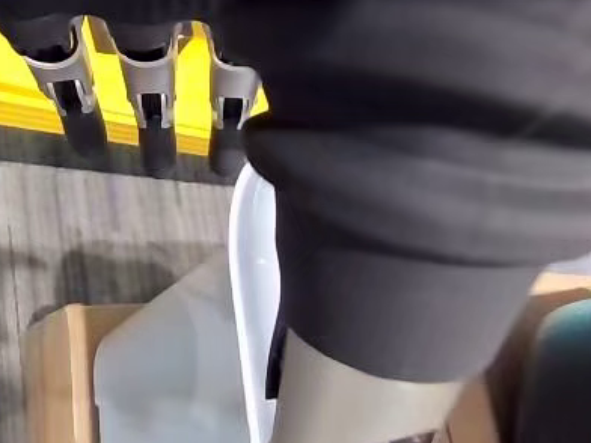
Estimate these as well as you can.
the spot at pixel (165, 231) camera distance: 67 centimeters
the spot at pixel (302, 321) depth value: 7 centimeters
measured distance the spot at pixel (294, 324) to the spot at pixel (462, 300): 2 centimeters
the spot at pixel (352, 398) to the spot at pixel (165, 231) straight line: 64 centimeters
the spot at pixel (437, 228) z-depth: 5 centimeters
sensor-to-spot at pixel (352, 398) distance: 6 centimeters
